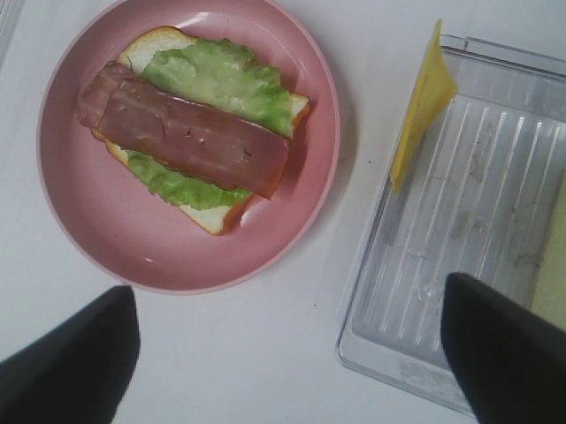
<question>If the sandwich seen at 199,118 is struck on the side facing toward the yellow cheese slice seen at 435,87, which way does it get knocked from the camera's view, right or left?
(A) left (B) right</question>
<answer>A</answer>
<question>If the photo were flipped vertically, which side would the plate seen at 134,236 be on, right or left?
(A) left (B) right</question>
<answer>A</answer>
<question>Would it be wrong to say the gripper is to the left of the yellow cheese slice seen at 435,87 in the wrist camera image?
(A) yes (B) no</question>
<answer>B</answer>
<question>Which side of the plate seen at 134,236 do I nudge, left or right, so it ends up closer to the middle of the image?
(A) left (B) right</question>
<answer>A</answer>
